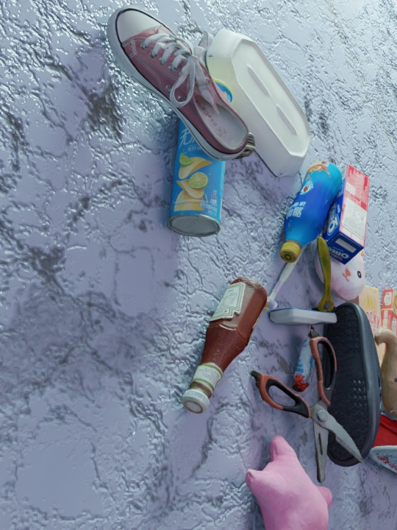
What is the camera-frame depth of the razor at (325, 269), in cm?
111.4
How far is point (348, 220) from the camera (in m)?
1.157
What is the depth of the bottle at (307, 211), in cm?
112.1
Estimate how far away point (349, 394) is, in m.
1.062
